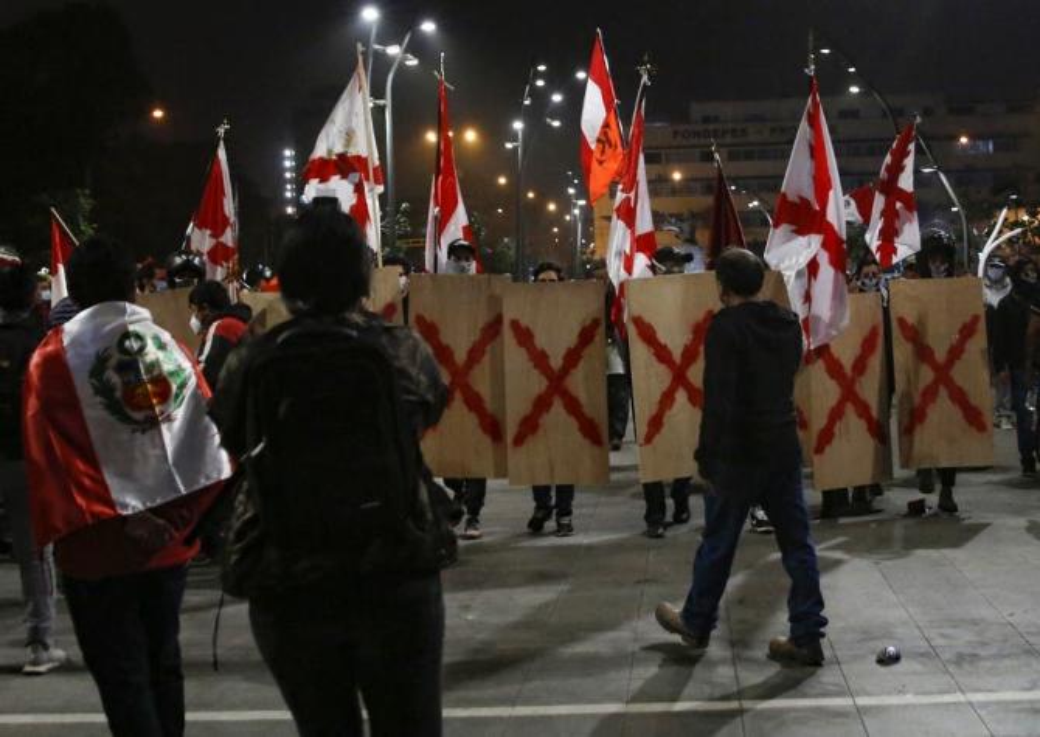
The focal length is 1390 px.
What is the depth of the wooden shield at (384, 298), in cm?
940.6
